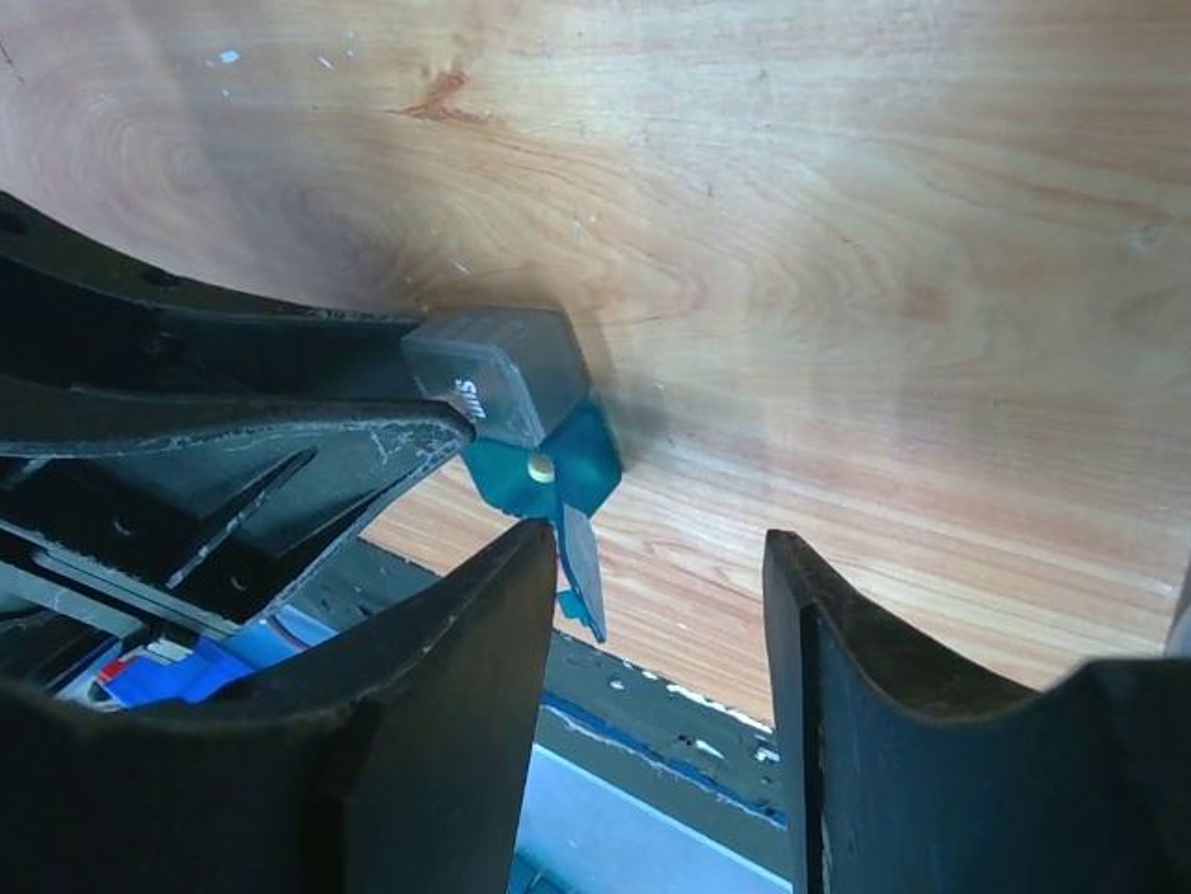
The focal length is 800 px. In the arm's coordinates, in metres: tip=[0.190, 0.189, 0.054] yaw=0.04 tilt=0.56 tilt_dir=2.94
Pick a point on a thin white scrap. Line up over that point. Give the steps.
Thin white scrap: at (676, 688)
Going straight down, the gripper lands at: (764, 408)
Error right in the picture ~ -0.028 m
Error up in the picture ~ -0.148 m
Picture right, in the arm's axes = (cos(yaw), sin(yaw)) = (cos(0.04), sin(0.04)) = (0.999, 0.040)
Picture up, in the arm's axes = (-sin(yaw), cos(yaw)) = (-0.040, 0.999)
Move = error right * picture right + error up * picture up = -0.028 * (0.999, 0.040) + (-0.148) * (-0.040, 0.999) = (-0.022, -0.149) m
New position = tip + move = (0.190, 0.189) + (-0.022, -0.149) = (0.168, 0.040) m
Length of the move = sqrt((-0.022)**2 + (-0.149)**2) = 0.151 m
Lined up to begin with (within 0.02 m)? 0.151 >= 0.02, so no
